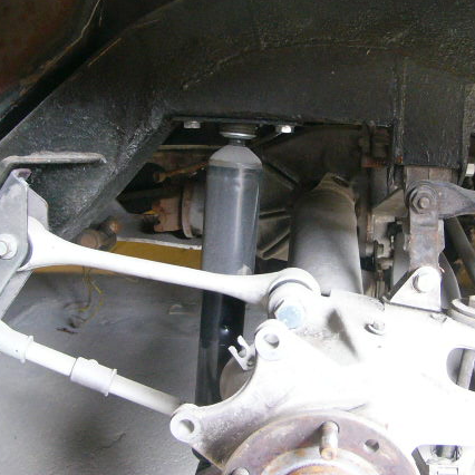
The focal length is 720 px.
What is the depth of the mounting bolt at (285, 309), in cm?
59.0
